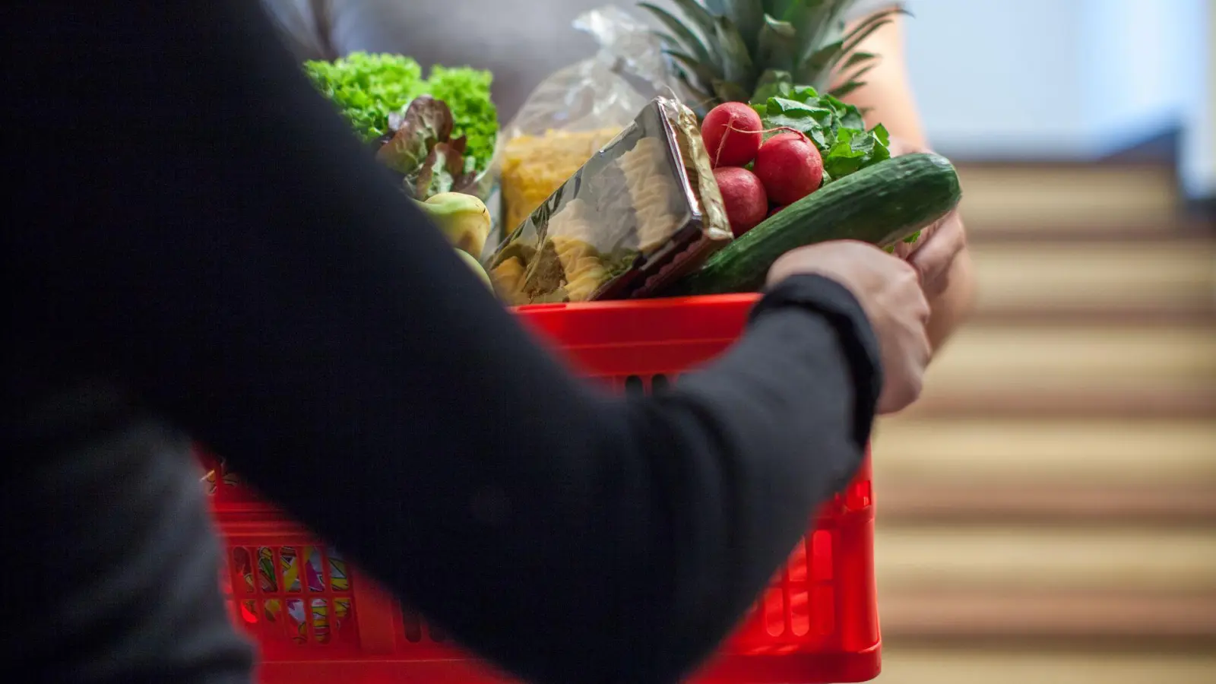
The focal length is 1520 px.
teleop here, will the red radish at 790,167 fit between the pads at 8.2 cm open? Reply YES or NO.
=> YES
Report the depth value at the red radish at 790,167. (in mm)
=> roughly 974 mm
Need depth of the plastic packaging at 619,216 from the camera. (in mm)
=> roughly 912 mm
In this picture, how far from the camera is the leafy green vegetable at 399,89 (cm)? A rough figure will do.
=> roughly 119 cm
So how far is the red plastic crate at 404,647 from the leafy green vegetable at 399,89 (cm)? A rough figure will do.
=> roughly 46 cm
